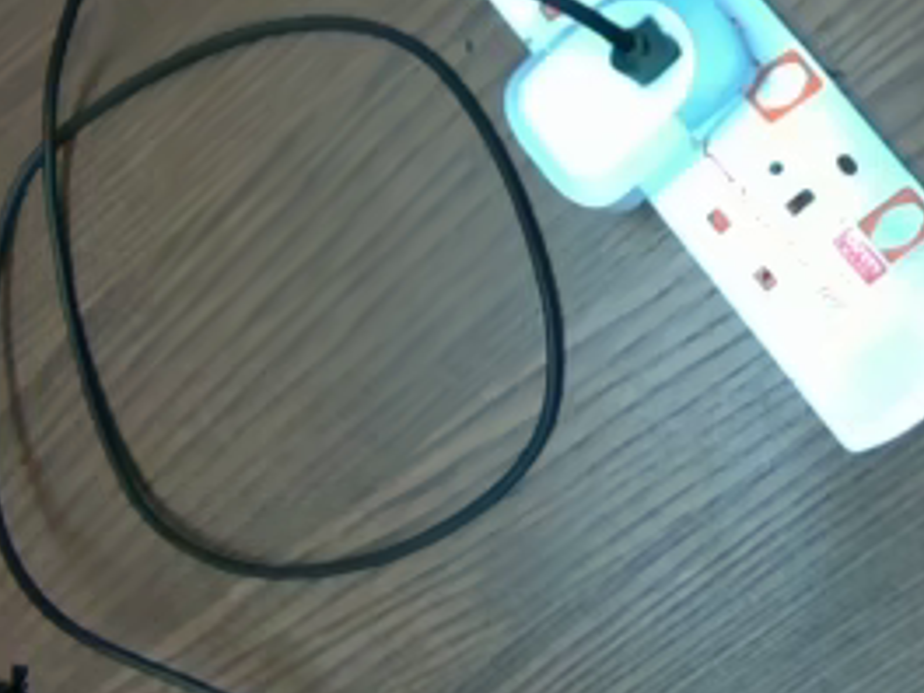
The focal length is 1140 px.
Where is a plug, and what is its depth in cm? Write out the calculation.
Position in the image: (621, 110)
Endpoints: (536, 165), (731, 23)
Size in pixels = sqrt((731 - 536)**2 + (165 - 23)**2) = 241 px
True size ~ 6.7 cm
Depth = focal length * true size / size in pixels = 1140 * 6.7 / 241 = 31.7 cm
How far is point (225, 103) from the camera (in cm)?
41.5
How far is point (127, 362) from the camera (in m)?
0.43
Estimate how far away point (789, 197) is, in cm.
33.6
